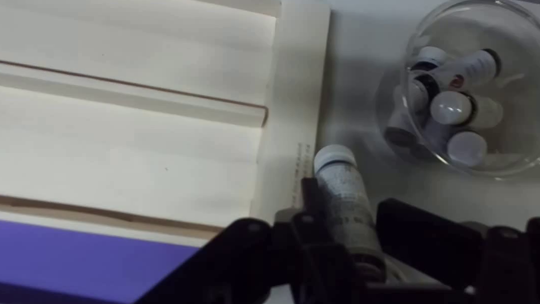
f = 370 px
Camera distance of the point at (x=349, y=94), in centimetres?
29.7 cm
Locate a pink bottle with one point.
I can't see the pink bottle here.
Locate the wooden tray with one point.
(x=300, y=75)
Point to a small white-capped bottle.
(x=344, y=183)
